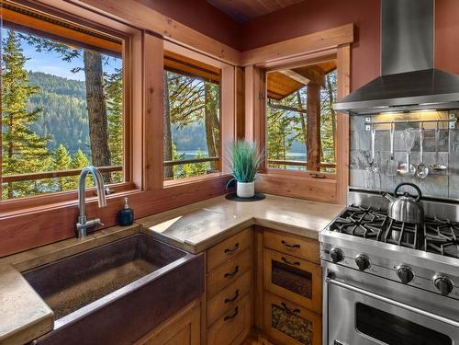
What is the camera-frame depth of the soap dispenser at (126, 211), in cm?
154.2
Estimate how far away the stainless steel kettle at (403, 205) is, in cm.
140.0
